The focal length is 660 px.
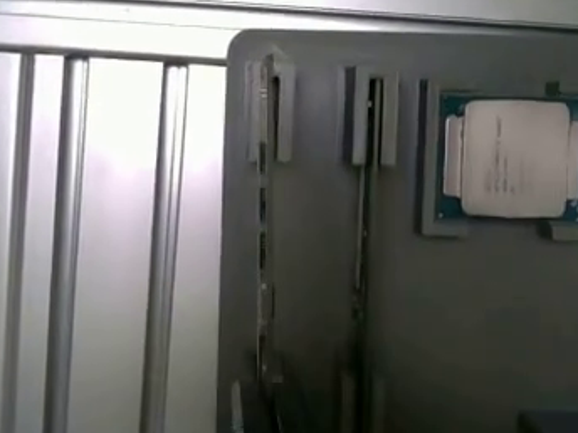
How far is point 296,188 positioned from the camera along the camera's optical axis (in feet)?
0.850

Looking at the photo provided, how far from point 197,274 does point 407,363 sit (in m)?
0.089

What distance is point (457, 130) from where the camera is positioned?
250mm

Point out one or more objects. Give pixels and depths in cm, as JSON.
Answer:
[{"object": "gray tray", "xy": [488, 383], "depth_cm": 27.4}, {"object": "ram", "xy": [264, 249], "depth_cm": 25.8}, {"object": "processor chip", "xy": [514, 160], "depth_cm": 25.1}]

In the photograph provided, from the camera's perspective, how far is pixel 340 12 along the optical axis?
25.8 cm

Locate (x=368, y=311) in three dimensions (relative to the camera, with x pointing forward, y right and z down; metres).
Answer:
(0.267, 0.030, 0.036)

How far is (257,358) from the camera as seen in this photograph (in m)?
0.261

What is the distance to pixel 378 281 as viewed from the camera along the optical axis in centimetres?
26.5

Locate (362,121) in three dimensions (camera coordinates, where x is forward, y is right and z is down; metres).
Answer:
(0.237, 0.026, -0.034)

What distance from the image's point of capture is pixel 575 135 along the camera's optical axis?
251 millimetres

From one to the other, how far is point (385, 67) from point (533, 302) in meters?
0.108

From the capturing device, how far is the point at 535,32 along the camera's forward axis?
26.5cm

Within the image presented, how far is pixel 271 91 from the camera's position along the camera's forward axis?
0.237 m

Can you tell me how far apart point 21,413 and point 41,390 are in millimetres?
13

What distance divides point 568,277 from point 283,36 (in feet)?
0.474

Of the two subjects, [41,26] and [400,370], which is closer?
[41,26]
